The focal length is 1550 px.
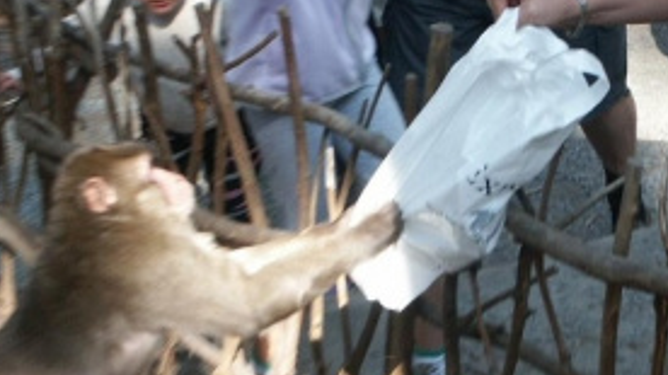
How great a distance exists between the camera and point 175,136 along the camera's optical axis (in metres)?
3.73

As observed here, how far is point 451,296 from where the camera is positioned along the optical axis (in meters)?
2.78

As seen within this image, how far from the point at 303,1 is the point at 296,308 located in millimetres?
1023

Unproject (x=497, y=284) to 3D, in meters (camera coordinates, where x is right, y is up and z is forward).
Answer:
(0.47, -0.28, 4.48)

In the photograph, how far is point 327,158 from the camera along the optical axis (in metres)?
3.11

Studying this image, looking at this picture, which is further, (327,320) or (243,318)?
(327,320)

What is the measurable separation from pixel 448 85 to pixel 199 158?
2.86 ft

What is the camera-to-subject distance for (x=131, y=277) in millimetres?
2787

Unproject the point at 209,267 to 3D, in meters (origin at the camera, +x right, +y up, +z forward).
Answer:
(-0.22, -0.14, 2.76)

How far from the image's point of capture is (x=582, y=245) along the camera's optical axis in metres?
2.50

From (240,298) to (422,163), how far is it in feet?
1.35

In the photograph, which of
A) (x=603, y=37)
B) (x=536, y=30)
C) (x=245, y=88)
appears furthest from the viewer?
(x=603, y=37)

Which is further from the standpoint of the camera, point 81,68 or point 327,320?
point 327,320

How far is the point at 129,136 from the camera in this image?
11.5 feet

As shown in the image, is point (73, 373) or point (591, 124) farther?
point (591, 124)

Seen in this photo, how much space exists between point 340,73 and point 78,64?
595 millimetres

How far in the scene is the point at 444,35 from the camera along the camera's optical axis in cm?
271

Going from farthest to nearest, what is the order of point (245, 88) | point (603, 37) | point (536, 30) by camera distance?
point (603, 37) > point (245, 88) > point (536, 30)

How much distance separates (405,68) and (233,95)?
117cm

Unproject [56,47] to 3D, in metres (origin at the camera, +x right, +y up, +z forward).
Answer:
(-0.60, 0.30, 3.41)

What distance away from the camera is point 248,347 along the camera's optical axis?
3.64 meters

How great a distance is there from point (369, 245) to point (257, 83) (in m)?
0.98

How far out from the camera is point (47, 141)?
348 cm
